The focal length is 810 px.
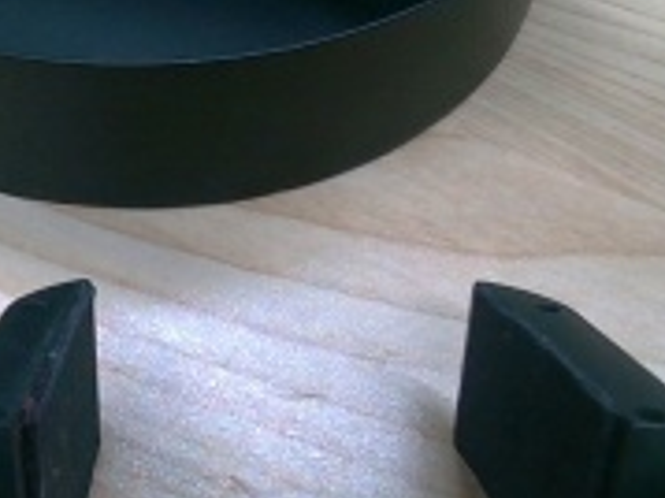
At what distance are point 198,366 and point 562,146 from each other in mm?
73

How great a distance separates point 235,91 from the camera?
0.106 meters

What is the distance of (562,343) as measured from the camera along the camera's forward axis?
0.082 metres

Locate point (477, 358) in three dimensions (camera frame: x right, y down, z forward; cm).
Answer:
(1.6, 1.3, 9.5)

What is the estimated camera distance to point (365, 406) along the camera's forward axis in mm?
111

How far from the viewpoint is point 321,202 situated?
13.0 centimetres

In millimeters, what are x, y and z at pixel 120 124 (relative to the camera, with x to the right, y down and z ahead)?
(-29, -17, 108)

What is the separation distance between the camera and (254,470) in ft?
0.339

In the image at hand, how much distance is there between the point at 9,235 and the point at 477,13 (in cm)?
7.6

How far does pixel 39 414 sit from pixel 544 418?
48 millimetres

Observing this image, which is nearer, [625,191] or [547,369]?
[547,369]

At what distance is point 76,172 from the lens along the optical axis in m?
0.116

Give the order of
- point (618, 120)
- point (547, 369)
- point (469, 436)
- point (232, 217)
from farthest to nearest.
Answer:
point (618, 120) → point (232, 217) → point (469, 436) → point (547, 369)

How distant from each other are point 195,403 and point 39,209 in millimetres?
41

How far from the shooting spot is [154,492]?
0.100 meters

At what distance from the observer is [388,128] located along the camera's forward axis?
5.13 inches

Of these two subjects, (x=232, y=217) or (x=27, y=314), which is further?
(x=232, y=217)

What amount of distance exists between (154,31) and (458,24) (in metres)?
0.056

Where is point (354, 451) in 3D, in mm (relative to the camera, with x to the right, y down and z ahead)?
(3, 27, 107)

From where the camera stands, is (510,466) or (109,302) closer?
(510,466)

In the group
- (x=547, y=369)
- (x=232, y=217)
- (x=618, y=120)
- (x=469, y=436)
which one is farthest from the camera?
(x=618, y=120)

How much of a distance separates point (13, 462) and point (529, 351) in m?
0.051

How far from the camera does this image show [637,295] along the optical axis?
12.7cm
